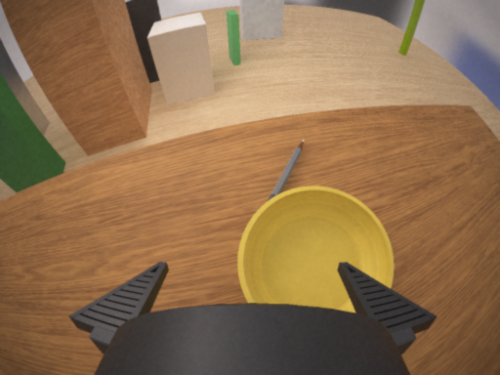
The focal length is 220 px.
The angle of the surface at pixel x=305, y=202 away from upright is 32 degrees.
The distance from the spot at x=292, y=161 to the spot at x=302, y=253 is 11.9 cm.
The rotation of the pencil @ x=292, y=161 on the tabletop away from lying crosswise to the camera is 62 degrees.
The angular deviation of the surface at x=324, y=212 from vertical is 44 degrees.
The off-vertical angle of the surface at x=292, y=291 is 90 degrees.
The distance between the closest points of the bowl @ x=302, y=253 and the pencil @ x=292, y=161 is 1.8 cm.
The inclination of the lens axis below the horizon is 58 degrees.
